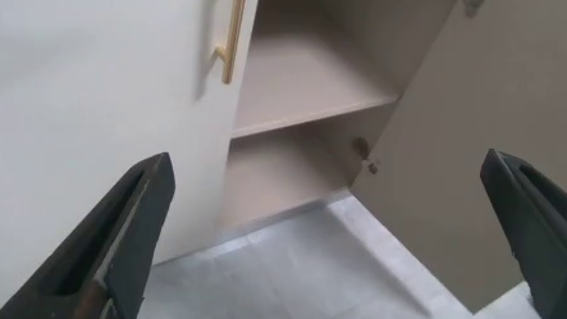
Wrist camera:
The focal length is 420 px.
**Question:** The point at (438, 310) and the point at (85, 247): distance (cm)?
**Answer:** ~108.6 centimetres.

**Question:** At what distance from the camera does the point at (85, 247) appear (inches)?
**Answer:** ~3.5 inches.

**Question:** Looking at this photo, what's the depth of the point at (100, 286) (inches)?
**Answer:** ~3.2 inches.

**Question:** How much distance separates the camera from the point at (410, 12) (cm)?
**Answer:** ~79.6 centimetres.

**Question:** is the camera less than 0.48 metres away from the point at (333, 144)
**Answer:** Nope.

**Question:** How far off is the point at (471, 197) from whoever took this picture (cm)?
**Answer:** ~77.1 centimetres.

